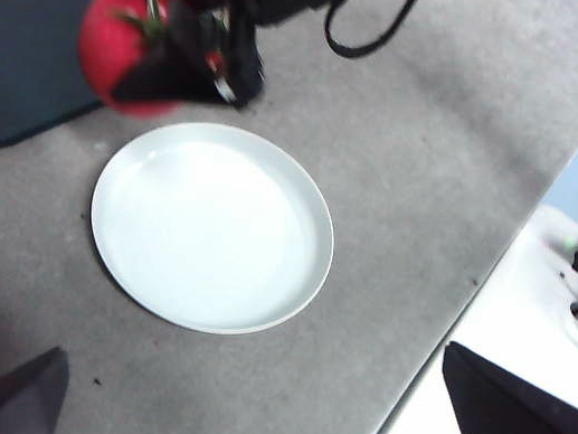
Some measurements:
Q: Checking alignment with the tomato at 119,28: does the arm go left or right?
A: left
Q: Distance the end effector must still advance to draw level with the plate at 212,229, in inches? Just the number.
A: 10.7
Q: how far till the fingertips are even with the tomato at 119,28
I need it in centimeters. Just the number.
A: 25.6
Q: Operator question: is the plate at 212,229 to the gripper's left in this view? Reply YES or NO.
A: YES
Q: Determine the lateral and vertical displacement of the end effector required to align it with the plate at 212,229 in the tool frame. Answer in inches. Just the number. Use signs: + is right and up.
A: [-1.4, -2.5]
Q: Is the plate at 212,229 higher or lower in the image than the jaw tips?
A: higher
